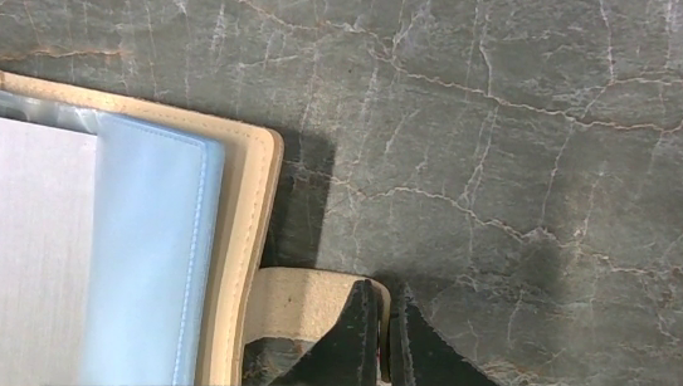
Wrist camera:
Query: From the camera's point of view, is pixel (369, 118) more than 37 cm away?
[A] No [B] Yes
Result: [A]
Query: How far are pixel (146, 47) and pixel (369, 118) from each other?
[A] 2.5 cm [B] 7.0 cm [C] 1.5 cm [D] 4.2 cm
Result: [B]
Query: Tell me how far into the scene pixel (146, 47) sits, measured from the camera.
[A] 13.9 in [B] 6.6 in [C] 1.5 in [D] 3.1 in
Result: [B]
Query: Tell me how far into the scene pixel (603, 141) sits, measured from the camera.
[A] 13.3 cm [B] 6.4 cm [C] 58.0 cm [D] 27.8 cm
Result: [A]
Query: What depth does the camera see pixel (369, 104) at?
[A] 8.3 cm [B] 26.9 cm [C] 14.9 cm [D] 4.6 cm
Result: [C]
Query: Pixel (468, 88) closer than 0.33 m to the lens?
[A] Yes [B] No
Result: [A]
